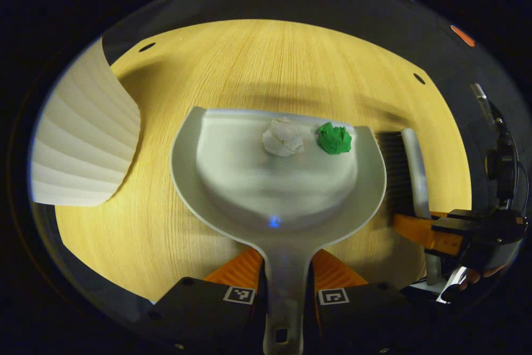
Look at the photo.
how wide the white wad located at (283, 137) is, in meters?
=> Maybe 0.040 meters.
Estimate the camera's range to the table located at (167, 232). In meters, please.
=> 0.144 meters from the camera.
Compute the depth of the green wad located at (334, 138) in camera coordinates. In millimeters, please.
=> The camera is 173 millimeters from the green wad located at (334, 138).
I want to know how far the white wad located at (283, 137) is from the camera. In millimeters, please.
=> About 160 millimeters.
